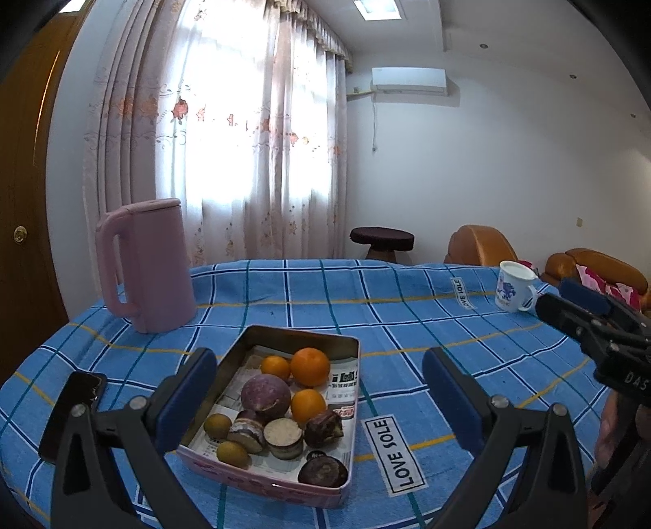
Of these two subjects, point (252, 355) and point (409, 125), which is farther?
point (409, 125)

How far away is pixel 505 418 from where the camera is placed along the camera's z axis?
53 mm

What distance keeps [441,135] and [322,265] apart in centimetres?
245.2

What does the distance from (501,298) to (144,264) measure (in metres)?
0.715

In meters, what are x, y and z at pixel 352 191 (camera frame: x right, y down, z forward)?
(0.375, -0.966, 2.620)

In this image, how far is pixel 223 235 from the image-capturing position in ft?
4.080

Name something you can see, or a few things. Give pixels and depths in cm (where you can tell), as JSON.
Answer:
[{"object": "black phone", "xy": [64, 411]}, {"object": "pink kettle", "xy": [149, 263], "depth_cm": 32.4}, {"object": "shallow pink tin box", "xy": [244, 340], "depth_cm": 30.7}, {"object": "round purple fruit", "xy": [265, 396], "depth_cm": 20.6}]

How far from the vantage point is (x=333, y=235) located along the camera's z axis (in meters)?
2.451

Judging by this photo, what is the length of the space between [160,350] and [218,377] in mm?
140

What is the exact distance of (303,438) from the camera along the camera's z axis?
0.617 ft

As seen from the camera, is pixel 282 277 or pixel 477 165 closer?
pixel 282 277

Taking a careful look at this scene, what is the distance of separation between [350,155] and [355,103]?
0.643m

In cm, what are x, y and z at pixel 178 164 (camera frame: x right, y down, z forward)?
(-60.7, -49.2, 87.1)

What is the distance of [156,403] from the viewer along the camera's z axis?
64mm

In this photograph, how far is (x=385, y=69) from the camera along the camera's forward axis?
184.8 centimetres

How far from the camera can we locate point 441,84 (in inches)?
66.47

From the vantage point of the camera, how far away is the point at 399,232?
2287 millimetres

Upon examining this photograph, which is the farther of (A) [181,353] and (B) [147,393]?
(A) [181,353]
